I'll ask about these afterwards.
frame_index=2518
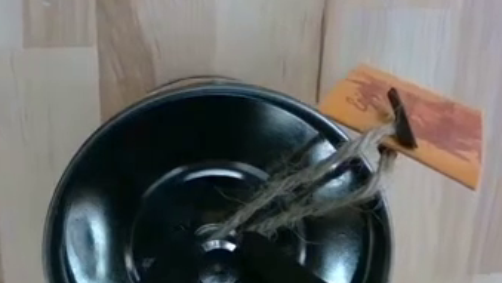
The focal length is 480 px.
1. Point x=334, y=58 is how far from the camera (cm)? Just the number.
18.0
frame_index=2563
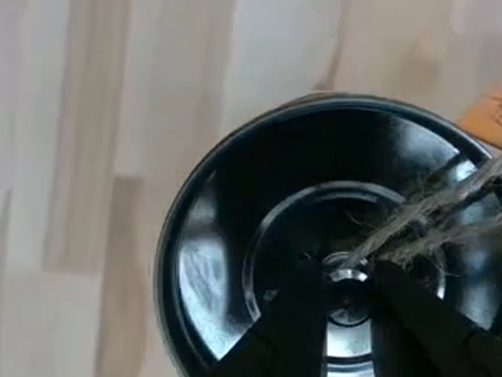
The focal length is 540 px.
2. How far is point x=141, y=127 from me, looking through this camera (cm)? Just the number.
23.3
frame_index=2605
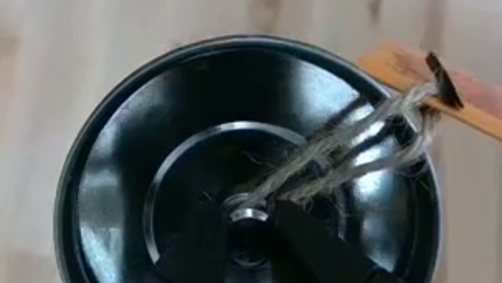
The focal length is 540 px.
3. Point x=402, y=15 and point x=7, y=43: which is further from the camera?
point x=402, y=15
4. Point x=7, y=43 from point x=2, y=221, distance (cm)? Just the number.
10.3
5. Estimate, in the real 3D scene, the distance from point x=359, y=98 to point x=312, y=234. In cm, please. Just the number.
7.0
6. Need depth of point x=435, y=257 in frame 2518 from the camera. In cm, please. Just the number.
19.6
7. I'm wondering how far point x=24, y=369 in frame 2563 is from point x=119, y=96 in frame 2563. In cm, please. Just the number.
12.9
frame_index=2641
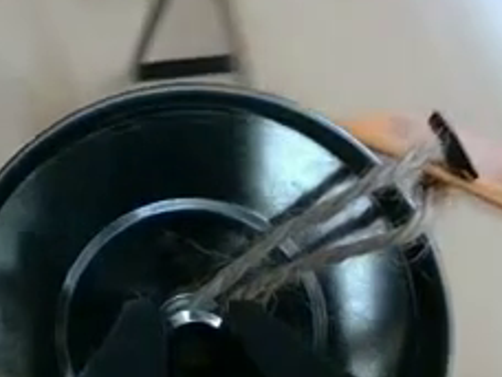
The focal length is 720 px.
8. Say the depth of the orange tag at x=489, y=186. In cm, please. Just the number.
27.5
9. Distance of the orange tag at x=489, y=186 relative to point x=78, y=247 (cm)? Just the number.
18.1
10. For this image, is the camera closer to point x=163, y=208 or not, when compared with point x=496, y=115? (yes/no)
yes
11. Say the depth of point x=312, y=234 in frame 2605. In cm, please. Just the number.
9.0
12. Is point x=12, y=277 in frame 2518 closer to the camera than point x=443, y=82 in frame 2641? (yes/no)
yes
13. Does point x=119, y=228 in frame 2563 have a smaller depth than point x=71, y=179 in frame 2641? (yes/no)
no
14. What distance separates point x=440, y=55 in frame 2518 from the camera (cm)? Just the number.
18.5
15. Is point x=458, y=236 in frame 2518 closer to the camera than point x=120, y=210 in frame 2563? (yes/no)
yes
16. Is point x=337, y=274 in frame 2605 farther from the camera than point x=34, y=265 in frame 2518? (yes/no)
no
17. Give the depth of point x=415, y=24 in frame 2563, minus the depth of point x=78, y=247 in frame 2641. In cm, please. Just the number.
7.7
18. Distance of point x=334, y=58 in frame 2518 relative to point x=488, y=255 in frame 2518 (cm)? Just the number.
9.9
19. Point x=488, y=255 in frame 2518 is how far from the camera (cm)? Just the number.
19.9
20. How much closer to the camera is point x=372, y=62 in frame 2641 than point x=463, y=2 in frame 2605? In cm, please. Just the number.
9.0
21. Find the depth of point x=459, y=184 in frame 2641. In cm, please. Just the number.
27.0
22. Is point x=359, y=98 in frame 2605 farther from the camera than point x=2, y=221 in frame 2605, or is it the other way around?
point x=2, y=221 in frame 2605
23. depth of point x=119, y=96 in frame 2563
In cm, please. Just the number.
23.3
